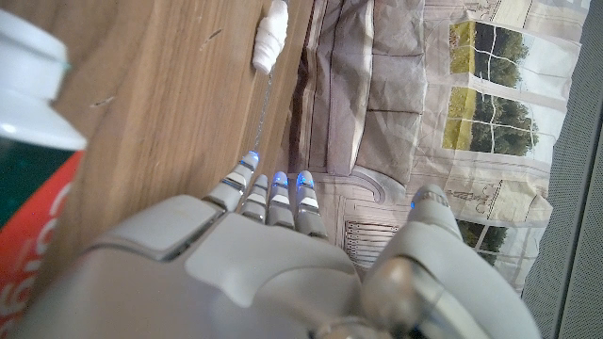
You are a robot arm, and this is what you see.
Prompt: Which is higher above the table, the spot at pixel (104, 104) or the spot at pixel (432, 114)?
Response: spot at pixel (432, 114)

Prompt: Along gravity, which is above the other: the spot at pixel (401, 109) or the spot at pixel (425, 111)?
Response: spot at pixel (425, 111)

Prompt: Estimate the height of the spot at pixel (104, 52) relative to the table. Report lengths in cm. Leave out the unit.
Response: 0.0

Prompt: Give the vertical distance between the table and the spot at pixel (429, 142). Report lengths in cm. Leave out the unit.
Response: 40.2

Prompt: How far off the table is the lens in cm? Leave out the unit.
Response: 10.6

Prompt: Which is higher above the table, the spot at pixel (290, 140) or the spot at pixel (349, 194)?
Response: spot at pixel (349, 194)

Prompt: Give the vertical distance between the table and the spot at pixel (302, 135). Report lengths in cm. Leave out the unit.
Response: 5.8

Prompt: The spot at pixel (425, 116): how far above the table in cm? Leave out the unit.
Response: 37.2

